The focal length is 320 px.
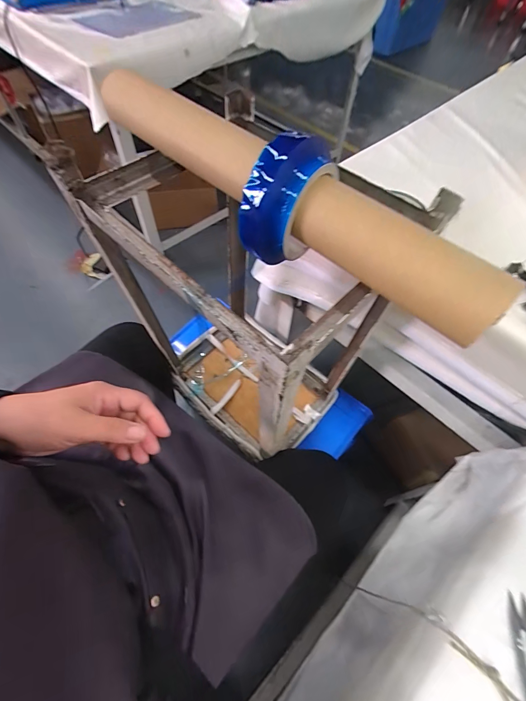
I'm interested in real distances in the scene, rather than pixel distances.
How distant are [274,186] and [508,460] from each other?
0.506 m

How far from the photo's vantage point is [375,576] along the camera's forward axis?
53.8 centimetres

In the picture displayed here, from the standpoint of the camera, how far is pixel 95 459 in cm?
40.7

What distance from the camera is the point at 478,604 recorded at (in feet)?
1.100

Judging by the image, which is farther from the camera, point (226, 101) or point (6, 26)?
point (6, 26)

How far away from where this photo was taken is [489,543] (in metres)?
0.377

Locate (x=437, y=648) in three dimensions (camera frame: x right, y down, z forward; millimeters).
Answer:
(175, 299, 322)

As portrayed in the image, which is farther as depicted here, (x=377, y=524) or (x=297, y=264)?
(x=377, y=524)

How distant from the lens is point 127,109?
40.2 cm

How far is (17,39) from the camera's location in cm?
100.6

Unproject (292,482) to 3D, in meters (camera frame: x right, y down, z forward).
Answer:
(0.064, 0.288, 0.699)

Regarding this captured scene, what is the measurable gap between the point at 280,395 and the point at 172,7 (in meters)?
1.545

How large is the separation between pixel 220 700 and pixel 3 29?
1.994m

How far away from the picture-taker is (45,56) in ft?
2.957

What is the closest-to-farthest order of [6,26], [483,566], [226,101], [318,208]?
[318,208] → [483,566] → [226,101] → [6,26]

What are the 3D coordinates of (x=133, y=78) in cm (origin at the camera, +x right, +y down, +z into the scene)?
(-14.7, -30.9, 36.5)

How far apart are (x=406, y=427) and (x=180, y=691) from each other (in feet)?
2.924

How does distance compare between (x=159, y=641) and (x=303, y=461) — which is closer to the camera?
(x=159, y=641)

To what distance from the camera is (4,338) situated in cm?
157.6

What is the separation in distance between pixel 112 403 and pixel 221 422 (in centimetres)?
40.9

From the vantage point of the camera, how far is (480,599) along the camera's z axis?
337 millimetres

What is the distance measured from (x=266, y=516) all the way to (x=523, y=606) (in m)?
0.285

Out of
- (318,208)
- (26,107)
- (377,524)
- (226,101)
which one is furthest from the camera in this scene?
(26,107)
